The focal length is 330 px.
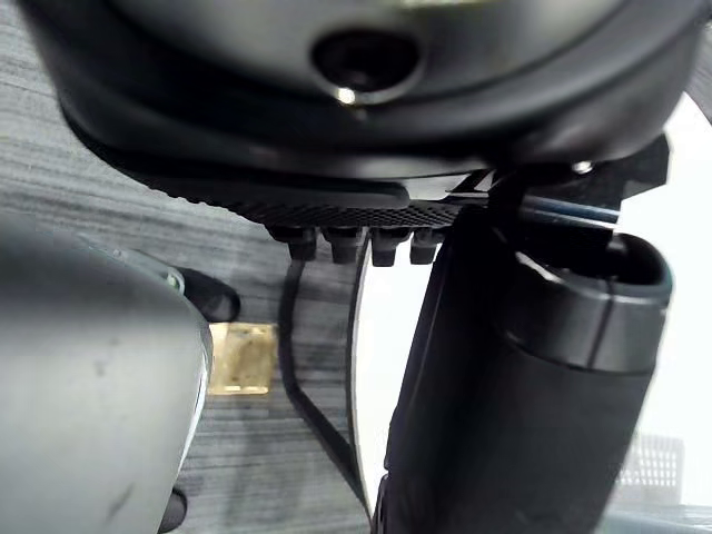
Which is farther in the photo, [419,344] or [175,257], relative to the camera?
[175,257]

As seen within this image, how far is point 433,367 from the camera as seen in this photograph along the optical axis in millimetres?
62

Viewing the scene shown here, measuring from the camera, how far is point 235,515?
1.918 ft

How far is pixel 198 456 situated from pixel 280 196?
2.113ft

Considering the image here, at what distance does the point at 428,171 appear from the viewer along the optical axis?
56mm

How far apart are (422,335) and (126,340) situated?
0.128 m

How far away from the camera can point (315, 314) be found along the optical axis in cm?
64.2

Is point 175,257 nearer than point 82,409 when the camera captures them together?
No

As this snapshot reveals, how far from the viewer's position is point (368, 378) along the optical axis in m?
0.273

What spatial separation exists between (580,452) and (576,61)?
54 mm

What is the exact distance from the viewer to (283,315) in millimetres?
618

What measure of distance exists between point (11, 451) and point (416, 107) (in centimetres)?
14.0

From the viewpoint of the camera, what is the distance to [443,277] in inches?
2.48

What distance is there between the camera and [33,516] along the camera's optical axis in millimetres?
98

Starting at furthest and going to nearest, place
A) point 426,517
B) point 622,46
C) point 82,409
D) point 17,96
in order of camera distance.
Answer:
point 17,96 → point 82,409 → point 426,517 → point 622,46

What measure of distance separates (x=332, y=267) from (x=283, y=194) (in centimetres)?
59.2

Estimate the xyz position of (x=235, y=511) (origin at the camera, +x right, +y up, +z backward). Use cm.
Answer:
(-23.8, -39.0, -58.4)

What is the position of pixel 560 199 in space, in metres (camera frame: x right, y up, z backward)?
(0.031, 0.015, -0.054)

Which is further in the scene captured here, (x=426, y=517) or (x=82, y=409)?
(x=82, y=409)

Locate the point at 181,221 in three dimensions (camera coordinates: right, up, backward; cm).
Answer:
(-31.2, 11.2, -54.6)

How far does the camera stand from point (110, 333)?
0.129 metres

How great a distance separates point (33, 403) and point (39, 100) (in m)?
0.625

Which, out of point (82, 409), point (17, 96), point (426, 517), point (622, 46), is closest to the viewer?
point (622, 46)
